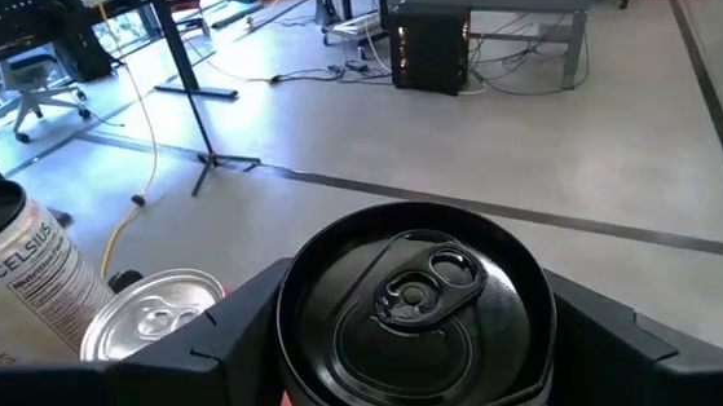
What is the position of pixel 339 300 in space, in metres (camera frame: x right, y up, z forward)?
(-0.004, -0.020, 0.086)

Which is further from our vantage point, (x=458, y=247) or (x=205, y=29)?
(x=205, y=29)

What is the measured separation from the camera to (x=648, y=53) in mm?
2919

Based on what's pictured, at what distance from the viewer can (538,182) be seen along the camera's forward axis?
77.14 inches

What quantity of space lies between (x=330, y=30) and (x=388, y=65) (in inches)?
28.36

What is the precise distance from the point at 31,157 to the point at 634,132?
3526 millimetres

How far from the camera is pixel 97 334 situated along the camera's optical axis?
0.544ft

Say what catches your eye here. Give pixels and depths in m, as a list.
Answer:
- black-lidded can [414, 294]: 0.083 m

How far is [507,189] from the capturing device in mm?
1948

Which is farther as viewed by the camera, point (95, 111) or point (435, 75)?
point (95, 111)

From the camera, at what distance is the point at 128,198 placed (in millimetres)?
2174

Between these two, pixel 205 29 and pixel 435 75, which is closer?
pixel 435 75

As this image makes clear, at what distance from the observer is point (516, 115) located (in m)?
2.44

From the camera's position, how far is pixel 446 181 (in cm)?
203.3

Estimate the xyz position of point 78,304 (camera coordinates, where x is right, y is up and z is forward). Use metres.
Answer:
(-0.135, -0.048, 0.202)

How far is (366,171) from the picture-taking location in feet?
7.09

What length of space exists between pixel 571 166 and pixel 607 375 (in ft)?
7.25

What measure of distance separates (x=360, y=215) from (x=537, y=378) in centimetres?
4.9
